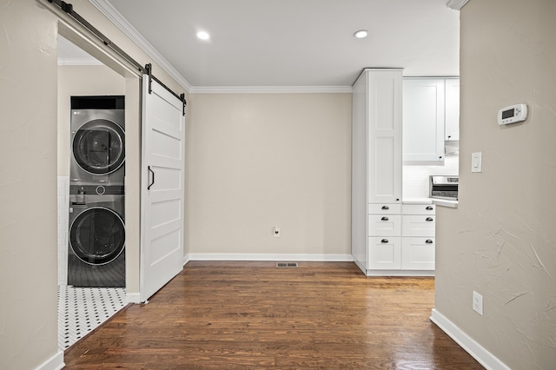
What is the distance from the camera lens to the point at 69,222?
305 centimetres

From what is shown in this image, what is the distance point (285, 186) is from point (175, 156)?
1.56 meters

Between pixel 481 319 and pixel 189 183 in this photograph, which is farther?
pixel 189 183

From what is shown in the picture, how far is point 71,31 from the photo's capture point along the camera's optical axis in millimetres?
1892

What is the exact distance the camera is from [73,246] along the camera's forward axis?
3059 millimetres

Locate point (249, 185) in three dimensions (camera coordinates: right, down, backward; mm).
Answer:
(-406, 6, -4262)

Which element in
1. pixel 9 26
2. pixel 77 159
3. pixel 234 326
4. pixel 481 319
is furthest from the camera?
pixel 77 159

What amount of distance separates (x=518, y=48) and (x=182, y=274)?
3.66 metres

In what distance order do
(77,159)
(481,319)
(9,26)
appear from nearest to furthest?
1. (9,26)
2. (481,319)
3. (77,159)

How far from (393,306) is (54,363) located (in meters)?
2.54

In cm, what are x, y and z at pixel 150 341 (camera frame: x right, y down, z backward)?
(-89, 110, -208)

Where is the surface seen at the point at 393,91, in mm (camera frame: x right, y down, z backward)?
(1360, -1104, -3500)

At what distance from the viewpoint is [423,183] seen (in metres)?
4.13

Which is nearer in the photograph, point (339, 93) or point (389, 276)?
point (389, 276)

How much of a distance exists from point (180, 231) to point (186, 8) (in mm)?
2464

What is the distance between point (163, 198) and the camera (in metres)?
3.18

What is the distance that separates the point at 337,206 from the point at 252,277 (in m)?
1.57

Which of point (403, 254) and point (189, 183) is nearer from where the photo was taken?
point (403, 254)

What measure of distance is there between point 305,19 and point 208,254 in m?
3.22

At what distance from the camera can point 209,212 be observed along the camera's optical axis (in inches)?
168

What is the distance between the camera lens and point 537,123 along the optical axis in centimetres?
146

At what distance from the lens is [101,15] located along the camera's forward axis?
7.17 feet

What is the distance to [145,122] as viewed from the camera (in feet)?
9.09
